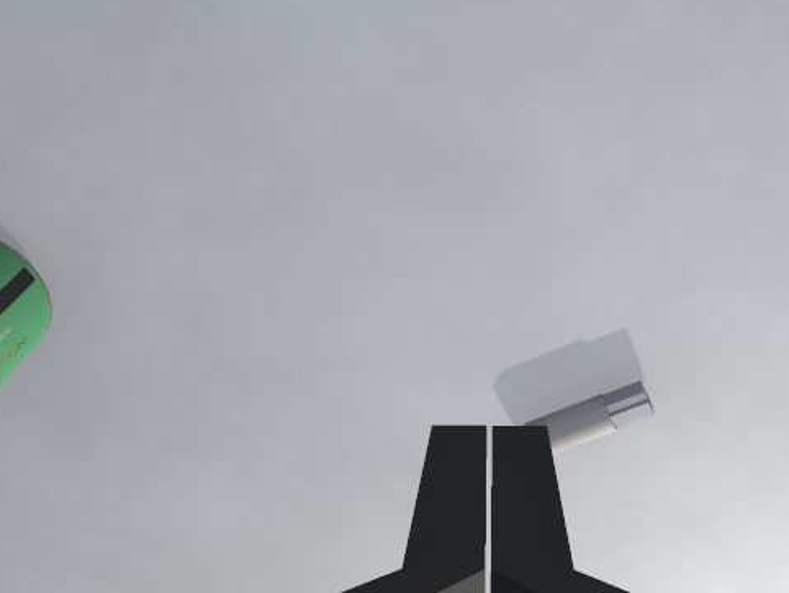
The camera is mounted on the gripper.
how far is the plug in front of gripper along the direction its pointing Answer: 0.121 metres
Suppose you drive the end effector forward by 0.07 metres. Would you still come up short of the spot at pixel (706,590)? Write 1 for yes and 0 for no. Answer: 1
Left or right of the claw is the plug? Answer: right
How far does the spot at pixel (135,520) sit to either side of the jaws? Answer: 0.147 metres to the left
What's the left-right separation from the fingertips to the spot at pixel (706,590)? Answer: 0.094 metres to the right
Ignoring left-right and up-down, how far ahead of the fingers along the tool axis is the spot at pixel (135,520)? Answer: 0.126 metres
